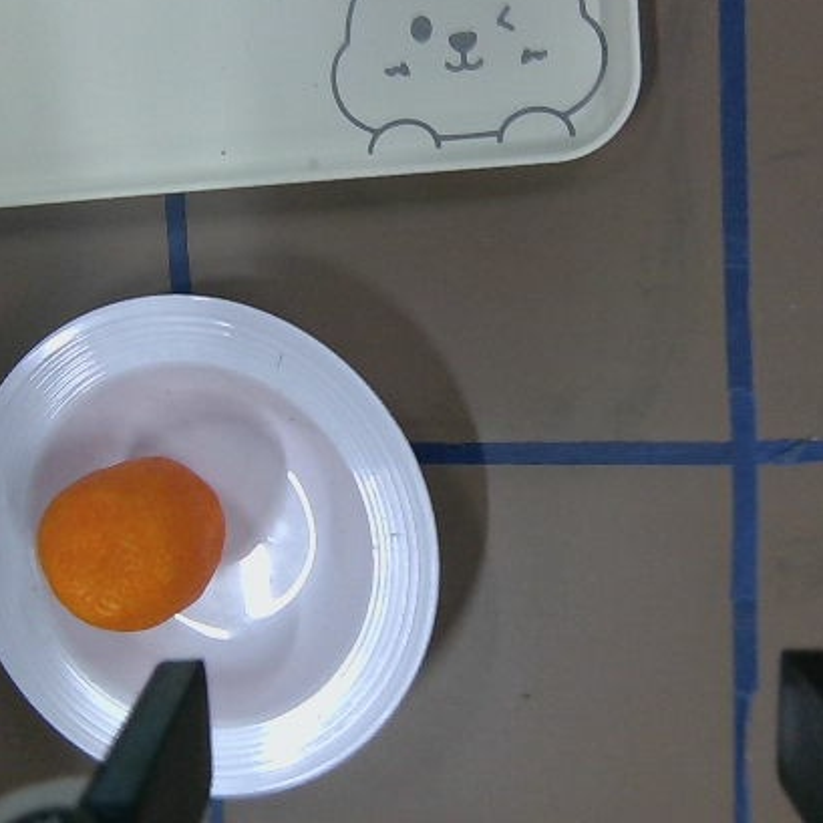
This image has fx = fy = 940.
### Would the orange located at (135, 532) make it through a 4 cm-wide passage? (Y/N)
N

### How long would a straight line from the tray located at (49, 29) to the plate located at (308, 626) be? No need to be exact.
about 30 cm

